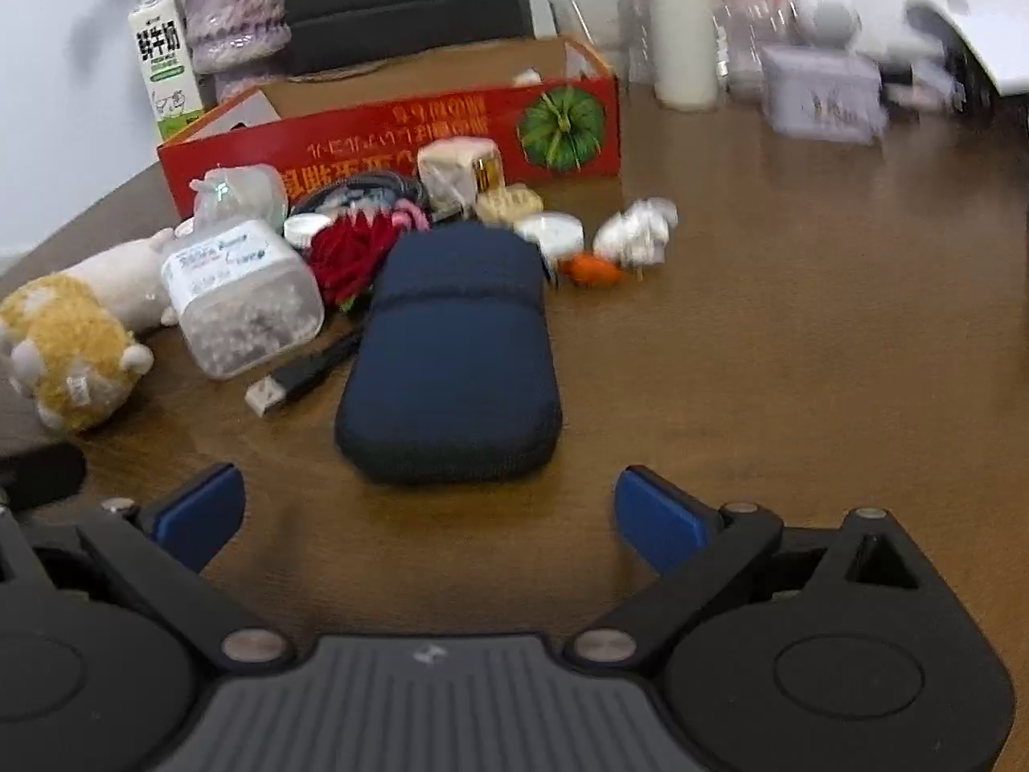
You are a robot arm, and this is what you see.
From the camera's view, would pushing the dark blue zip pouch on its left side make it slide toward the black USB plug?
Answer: no
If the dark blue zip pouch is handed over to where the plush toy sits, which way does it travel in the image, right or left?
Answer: left
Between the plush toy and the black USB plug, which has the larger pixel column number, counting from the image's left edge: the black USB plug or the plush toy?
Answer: the black USB plug
